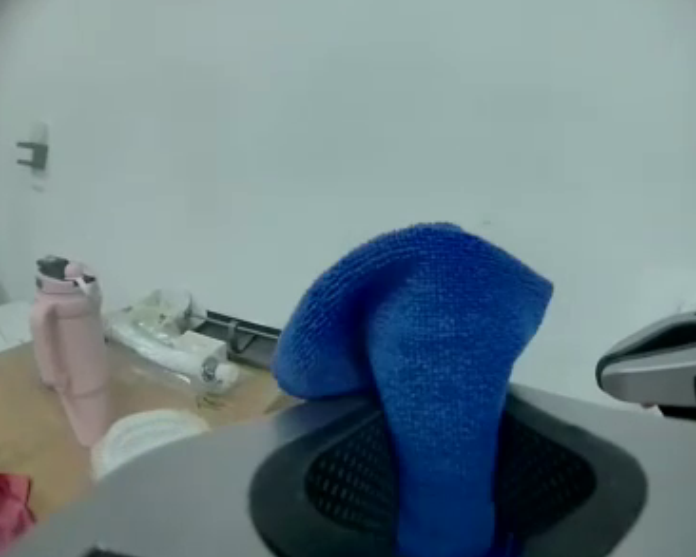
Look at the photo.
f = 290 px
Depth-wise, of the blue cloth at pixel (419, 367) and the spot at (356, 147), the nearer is the blue cloth at pixel (419, 367).
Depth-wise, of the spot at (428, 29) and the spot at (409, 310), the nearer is the spot at (409, 310).
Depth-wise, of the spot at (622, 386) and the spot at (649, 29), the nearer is the spot at (622, 386).
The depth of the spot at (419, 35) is 54.7 cm.
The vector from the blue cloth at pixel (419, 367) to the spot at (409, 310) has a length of 1.7 cm.
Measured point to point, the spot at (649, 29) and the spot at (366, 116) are 91.5 cm apart.
